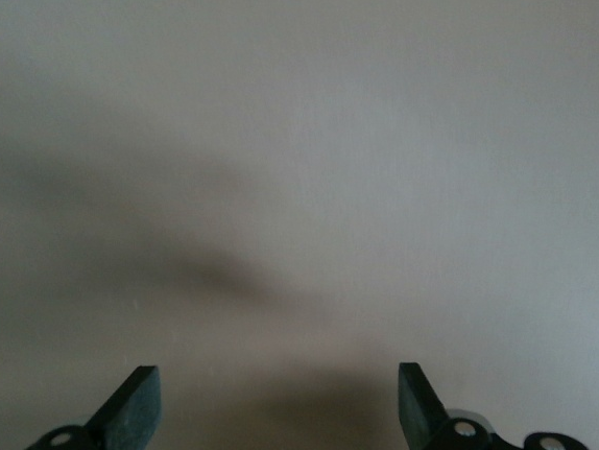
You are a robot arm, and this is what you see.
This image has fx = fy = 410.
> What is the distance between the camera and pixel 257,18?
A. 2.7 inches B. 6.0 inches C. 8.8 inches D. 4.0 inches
C. 8.8 inches
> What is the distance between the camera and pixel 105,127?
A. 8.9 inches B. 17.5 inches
A. 8.9 inches
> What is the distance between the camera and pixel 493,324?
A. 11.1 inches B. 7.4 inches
A. 11.1 inches
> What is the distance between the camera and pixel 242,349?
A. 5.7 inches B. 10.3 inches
B. 10.3 inches
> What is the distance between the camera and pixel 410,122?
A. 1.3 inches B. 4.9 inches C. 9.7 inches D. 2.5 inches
C. 9.7 inches
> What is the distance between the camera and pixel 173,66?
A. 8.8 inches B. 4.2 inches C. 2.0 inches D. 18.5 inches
A. 8.8 inches
